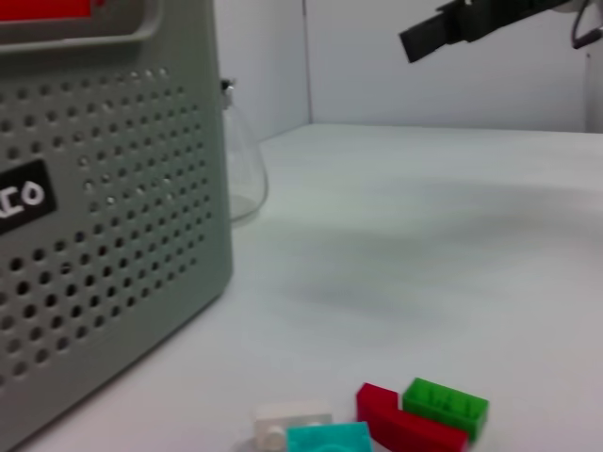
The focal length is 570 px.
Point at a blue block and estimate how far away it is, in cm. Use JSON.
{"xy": [340, 437], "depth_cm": 22.1}
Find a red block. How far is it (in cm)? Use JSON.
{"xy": [402, 432], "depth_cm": 22.5}
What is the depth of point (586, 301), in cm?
33.3
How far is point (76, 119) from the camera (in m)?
0.240
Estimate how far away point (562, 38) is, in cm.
74.9
